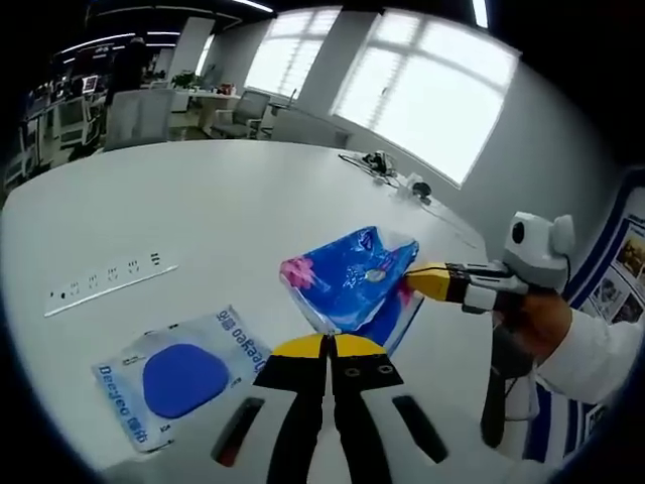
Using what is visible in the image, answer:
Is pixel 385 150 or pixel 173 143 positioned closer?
pixel 173 143

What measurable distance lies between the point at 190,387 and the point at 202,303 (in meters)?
0.122

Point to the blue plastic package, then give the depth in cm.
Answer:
[353, 285], 14.9 cm

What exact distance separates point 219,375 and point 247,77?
458.6cm

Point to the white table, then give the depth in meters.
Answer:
(202, 202), 0.398 meters

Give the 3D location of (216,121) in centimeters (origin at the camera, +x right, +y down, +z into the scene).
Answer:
(-144.6, -152.3, 214.5)

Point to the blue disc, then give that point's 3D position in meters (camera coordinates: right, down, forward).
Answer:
(173, 375), at (-0.163, 0.142, 0.144)

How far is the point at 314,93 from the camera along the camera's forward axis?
2.308m

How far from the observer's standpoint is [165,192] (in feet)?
1.216

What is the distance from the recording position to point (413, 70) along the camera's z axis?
1560mm

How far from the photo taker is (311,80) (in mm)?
2270

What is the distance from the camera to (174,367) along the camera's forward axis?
0.495 ft

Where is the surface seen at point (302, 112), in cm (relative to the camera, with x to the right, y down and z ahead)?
(-34.9, -172.5, 249.6)

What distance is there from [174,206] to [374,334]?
431 millimetres

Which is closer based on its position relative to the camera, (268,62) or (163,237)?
(163,237)

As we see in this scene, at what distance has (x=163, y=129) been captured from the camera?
84.3cm

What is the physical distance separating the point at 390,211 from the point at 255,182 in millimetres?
497

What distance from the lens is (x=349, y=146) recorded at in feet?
7.408

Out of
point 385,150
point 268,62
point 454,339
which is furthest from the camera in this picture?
point 268,62

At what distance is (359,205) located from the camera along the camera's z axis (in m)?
0.707

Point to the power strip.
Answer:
[109,284]
